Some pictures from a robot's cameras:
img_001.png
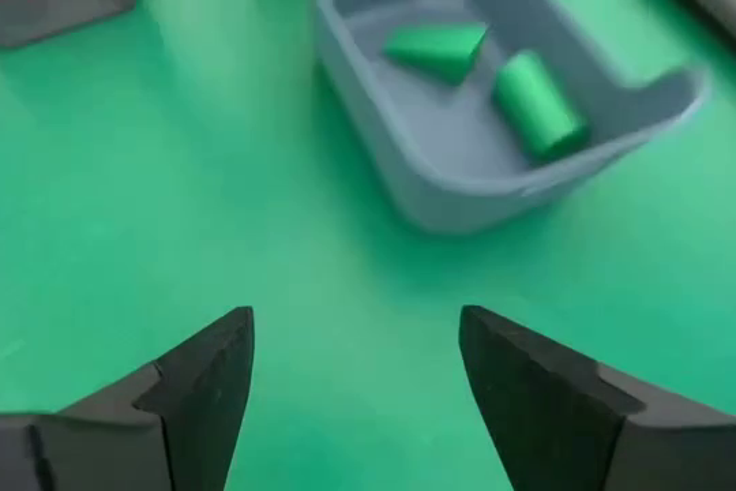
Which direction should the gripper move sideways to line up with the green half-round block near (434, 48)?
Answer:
right
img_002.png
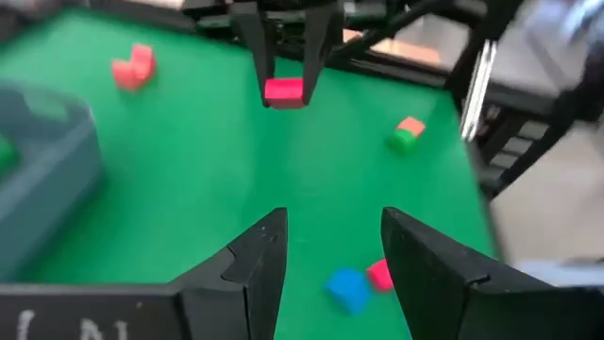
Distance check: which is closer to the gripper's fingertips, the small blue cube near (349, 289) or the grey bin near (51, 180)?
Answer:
the small blue cube
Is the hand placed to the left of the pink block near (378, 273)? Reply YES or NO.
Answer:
YES
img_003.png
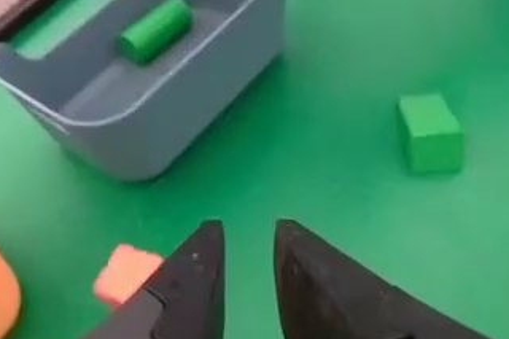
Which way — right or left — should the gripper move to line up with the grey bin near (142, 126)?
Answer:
left
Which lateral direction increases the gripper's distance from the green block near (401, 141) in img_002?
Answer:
left
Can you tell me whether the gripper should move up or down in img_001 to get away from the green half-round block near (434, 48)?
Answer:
down
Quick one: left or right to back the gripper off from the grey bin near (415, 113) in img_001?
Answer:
left
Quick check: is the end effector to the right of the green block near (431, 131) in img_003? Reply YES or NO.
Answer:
NO
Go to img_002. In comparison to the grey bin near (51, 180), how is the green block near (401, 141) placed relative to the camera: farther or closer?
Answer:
farther
